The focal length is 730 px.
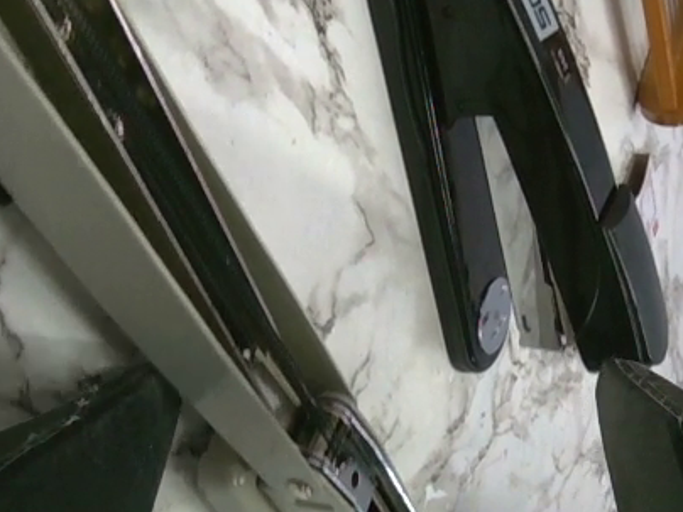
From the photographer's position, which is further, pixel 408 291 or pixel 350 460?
pixel 408 291

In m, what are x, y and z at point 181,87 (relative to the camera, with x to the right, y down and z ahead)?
(-0.031, -0.034, 0.152)

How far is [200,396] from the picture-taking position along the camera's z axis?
14.3 cm

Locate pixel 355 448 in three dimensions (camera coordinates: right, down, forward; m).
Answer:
(0.004, 0.043, 0.163)

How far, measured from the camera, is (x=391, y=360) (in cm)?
23.2

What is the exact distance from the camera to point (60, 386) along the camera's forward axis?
13.8 centimetres

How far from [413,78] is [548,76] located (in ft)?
0.124

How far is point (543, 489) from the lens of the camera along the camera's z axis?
376mm

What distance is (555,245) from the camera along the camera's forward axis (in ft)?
0.720

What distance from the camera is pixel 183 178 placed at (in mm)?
123

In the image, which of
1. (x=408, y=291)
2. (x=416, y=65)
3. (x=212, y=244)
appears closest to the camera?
(x=212, y=244)

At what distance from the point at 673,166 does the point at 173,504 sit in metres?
0.484

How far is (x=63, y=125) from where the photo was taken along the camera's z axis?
0.105 metres

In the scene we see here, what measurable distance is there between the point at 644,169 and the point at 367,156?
0.278 metres

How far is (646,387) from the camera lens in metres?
0.119

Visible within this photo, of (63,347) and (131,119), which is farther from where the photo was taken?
(63,347)

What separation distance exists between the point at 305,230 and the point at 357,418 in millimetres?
51

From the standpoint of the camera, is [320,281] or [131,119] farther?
[320,281]

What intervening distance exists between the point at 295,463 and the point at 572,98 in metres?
0.124

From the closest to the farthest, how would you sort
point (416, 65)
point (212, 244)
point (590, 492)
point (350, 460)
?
1. point (212, 244)
2. point (350, 460)
3. point (416, 65)
4. point (590, 492)

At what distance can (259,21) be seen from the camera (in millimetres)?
167

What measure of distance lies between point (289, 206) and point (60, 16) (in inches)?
3.35

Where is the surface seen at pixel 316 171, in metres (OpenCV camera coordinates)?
(-0.006, -0.021, 0.190)
